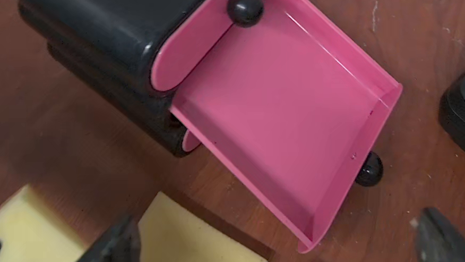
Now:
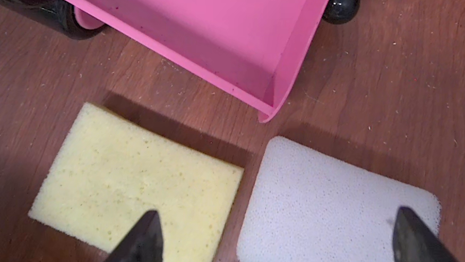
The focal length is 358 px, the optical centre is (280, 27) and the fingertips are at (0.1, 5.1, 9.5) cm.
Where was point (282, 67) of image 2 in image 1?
[319, 213]
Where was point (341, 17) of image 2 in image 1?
[368, 182]
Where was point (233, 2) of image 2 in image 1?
[292, 155]
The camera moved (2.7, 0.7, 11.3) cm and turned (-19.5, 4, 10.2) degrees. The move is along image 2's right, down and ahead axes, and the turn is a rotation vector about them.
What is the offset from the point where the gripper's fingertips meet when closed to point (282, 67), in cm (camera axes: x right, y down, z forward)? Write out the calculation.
In image 1: (319, 213)
Lens distortion: small
With the camera's turn undone = (319, 213) rotated by (19.5, -4, -10.2) degrees = (310, 70)
Shift in x = 310 - 282 = 28 px
Pixels from centre = 310 - 280 = 30 px
Depth = (focal length × move right - pixels from centre × move ahead) / shift = (358 × 2.7 - 30 × 11.3) / 28 = (966.6 - 339) / 28 = 627.6 / 28 = 22.4 cm
Right of the camera = (x - centre x) × depth / focal length = (282 - 280) × 22.4 / 358 = 0.1 cm
Down from the camera = (y - centre y) × depth / focal length = (67 - 27) × 22.4 / 358 = 2.5 cm
Offset = (right, down, depth) - fingertips = (0.1, 2.5, 22.4) - (0.1, 5.1, 9.5) = (0.0, -2.6, 12.9) cm
Between the fingers? no
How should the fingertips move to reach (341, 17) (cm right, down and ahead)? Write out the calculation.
In image 1: (368, 182)
Lens distortion: small, but non-square pixels can throw off triangulation
Depth by eye ≈ 24.1 cm
Right of the camera = (x - centre x) × depth / focal length = (341 - 280) × 24.1 / 358 = 4.1 cm
Down from the camera = (y - centre y) × depth / focal length = (17 - 27) × 24.1 / 358 = -0.7 cm
Offset = (right, down, depth) - fingertips = (4.1, -0.7, 24.1) - (0.1, 5.1, 9.5) = (4.0, -5.8, 14.6) cm
Between the fingers? no
